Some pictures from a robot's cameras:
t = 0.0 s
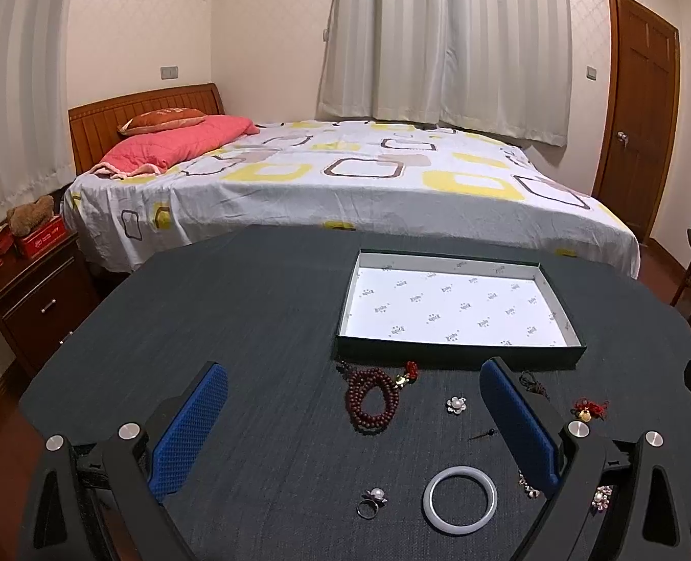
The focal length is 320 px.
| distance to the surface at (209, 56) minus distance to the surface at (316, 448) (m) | 1.468 |
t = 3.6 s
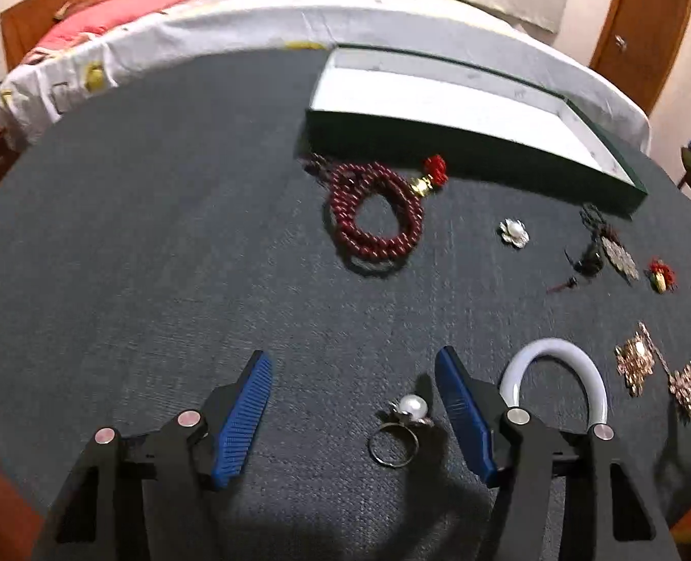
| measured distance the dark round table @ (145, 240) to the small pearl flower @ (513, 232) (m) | 0.226 |
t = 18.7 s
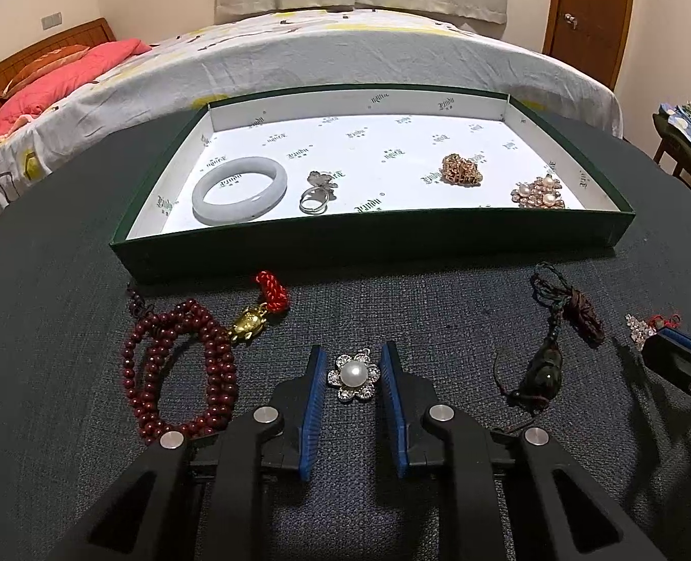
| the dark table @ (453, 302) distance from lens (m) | 0.146 |
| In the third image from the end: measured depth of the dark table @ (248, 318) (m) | 0.434 |
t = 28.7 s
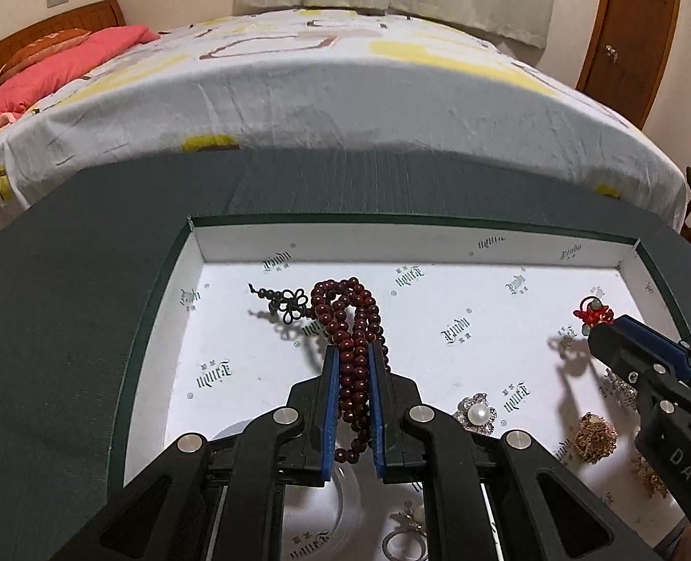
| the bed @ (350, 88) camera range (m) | 0.294 |
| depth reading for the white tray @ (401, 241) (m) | 0.172 |
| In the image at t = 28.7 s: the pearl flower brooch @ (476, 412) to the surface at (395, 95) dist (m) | 0.312 |
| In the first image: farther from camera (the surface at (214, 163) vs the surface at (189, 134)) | surface at (189, 134) |
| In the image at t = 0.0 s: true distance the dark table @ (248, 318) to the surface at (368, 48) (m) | 1.903 |
